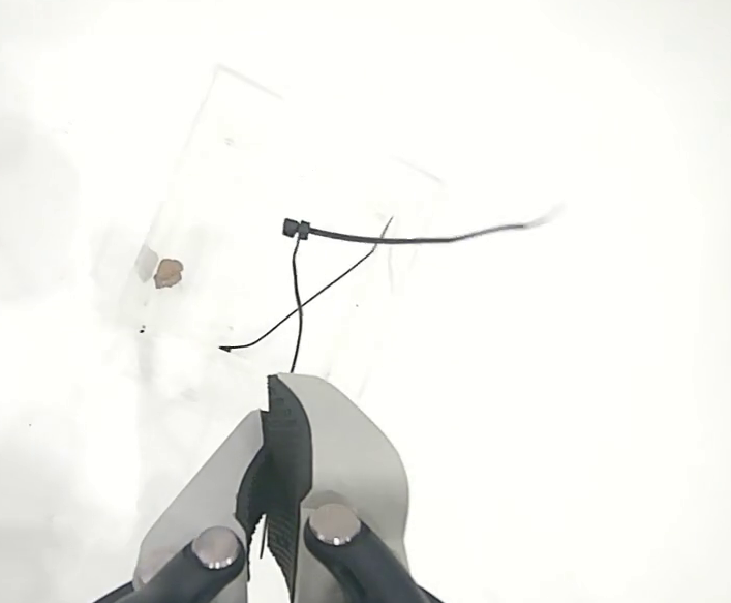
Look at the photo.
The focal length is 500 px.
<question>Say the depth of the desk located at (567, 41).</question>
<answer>28.6 centimeters</answer>
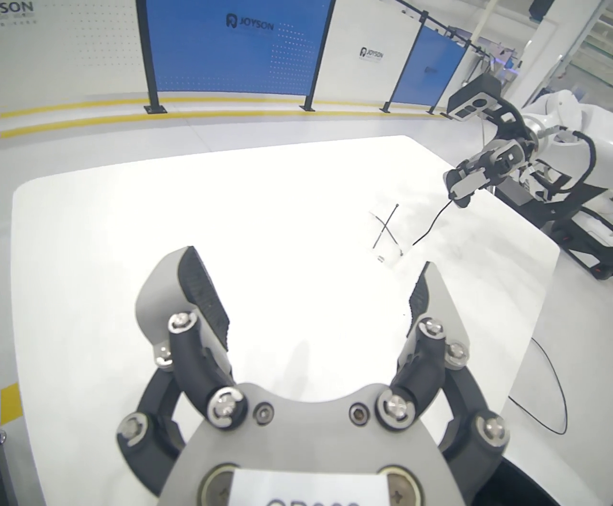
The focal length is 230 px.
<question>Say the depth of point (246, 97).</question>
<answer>206.6 centimeters</answer>
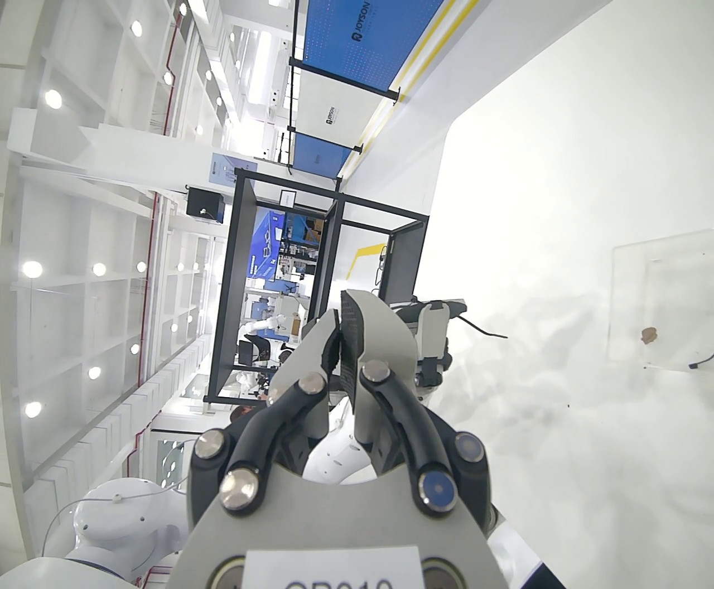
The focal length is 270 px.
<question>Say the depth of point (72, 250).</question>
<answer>288.4 centimeters</answer>
